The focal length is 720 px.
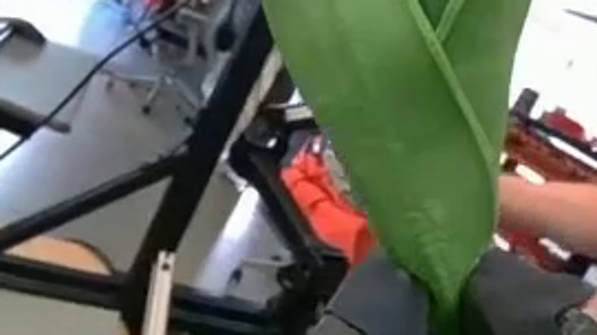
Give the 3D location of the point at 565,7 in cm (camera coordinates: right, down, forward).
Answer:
(196.5, -117.6, 507.0)

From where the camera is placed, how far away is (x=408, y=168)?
0.089 m

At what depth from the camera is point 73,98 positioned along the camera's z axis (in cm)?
145.0

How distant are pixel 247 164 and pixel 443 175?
1077 mm

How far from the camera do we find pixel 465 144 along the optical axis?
0.290ft

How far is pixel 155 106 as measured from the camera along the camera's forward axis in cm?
503.6

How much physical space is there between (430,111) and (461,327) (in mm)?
26

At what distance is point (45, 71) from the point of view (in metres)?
1.505

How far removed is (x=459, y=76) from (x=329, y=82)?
0.68 inches

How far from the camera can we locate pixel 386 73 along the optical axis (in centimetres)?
8.8

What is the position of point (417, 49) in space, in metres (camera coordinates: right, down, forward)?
(0.015, -0.015, 0.087)

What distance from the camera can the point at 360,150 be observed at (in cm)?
9.0

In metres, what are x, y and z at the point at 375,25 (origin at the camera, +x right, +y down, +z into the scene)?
(0.010, -0.018, 0.087)

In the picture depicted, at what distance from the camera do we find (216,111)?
85.1 cm

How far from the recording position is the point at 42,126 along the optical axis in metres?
1.275
